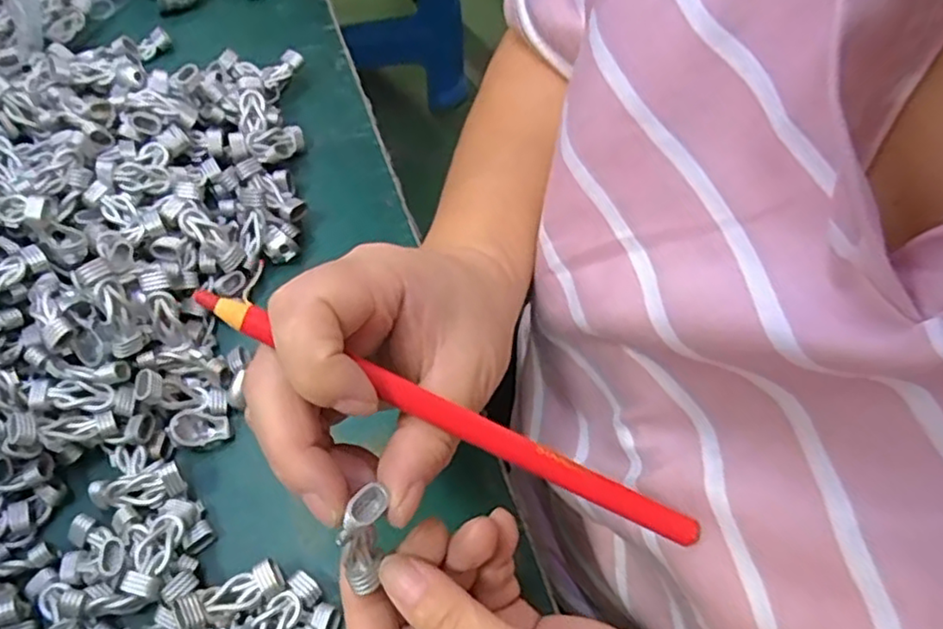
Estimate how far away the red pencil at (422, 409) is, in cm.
20.7
